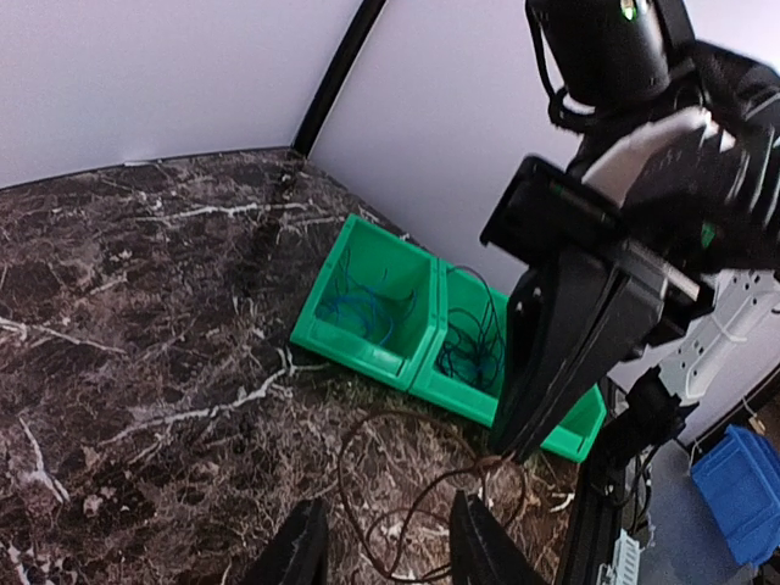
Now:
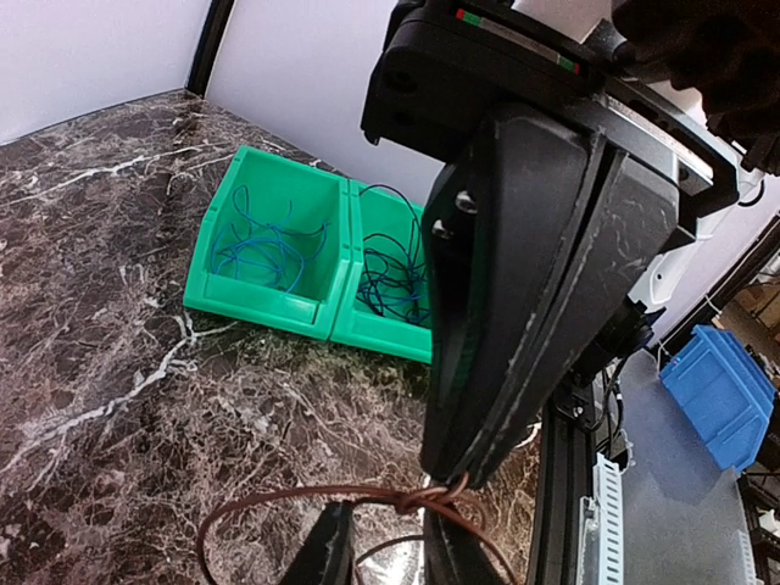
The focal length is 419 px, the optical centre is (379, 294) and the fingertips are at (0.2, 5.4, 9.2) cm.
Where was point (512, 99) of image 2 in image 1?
[571, 240]
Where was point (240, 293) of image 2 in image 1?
[340, 339]
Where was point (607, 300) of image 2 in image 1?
[610, 359]
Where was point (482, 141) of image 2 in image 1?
[552, 262]
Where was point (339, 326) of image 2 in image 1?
[418, 381]
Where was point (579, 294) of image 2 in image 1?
[593, 353]
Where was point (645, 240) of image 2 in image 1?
[635, 329]
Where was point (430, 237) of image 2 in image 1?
[513, 313]
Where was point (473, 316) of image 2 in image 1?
[533, 358]
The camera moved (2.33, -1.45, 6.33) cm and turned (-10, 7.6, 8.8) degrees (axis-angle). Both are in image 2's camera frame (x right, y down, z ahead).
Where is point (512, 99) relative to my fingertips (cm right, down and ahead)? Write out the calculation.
Same point in image 1: (571, 240)
Lens distortion: too large to triangulate
Depth ≈ 7.4 cm
Right of the camera ≈ 2.6 cm
Down from the camera ≈ -3.8 cm
Offset = (right, down, depth) - fingertips = (2.6, -3.8, 7.4) - (0.2, 5.4, 9.2) = (2.4, -9.2, -1.8) cm
Between the fingers? no
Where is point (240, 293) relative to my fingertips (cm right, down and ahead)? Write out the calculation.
Same point in image 1: (340, 339)
Lens distortion: too large to triangulate
Depth ≈ 30.8 cm
Right of the camera ≈ -10.6 cm
Down from the camera ≈ -0.1 cm
Offset = (right, down, depth) - fingertips = (-10.6, -0.1, 30.8) - (0.2, 5.4, 9.2) = (-10.8, -5.5, 21.6) cm
Between the fingers? no
